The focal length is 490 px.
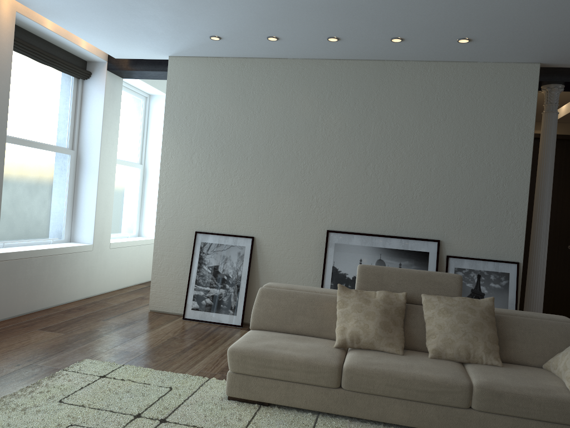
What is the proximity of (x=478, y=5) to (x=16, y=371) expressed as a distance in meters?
4.37

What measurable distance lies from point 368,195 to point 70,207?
12.4 ft

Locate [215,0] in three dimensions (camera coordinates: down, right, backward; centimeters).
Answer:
(-176, -58, -407)

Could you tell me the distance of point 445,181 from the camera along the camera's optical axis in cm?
513

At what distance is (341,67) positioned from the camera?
211 inches

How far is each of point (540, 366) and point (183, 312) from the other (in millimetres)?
3593

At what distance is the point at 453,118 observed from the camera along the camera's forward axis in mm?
5120

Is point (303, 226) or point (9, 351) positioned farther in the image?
point (303, 226)

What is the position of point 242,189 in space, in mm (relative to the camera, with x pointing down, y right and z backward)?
(-274, -475, -5582)

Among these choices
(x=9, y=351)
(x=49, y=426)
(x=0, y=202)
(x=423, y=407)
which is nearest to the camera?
(x=49, y=426)

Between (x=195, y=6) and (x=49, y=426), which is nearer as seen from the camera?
(x=49, y=426)

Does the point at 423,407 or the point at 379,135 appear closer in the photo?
the point at 423,407

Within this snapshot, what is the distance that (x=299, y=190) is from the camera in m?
5.45

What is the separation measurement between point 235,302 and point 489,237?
2764 millimetres

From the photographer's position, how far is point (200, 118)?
569 cm

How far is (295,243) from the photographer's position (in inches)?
215

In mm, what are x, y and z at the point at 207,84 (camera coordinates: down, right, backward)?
(-1489, -893, -5679)

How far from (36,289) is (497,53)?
5326 mm

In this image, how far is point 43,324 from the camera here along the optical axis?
4.86 meters

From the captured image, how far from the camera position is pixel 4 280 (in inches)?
192

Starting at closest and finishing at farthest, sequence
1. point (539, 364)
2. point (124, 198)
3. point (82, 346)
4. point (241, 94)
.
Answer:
point (539, 364) < point (82, 346) < point (241, 94) < point (124, 198)

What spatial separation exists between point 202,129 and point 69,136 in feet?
6.06

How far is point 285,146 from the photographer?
18.0 feet
